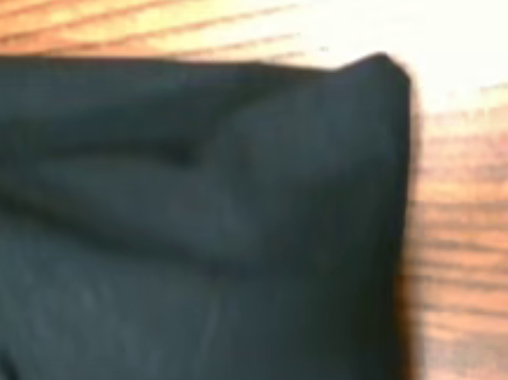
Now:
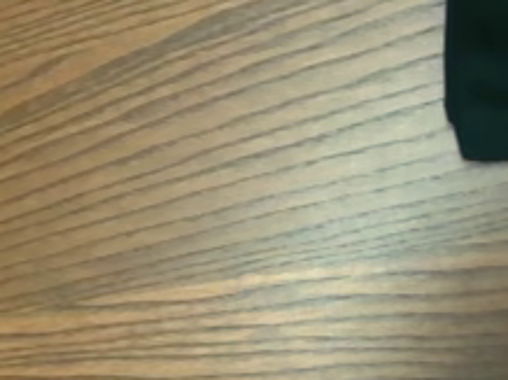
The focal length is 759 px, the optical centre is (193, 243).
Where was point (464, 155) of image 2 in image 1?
out of view
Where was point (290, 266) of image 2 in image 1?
out of view
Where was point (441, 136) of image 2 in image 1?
out of view
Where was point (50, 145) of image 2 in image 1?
out of view
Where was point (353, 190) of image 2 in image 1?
out of view
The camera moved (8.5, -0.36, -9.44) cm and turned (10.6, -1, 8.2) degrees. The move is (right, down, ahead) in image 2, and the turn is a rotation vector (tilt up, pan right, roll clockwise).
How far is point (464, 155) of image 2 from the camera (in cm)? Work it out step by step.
Same point in image 1: out of view, so can't triangulate
Depth ≈ 30.8 cm
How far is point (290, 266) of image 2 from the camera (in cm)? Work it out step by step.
Same point in image 1: out of view, so can't triangulate
Depth ≈ 33.6 cm
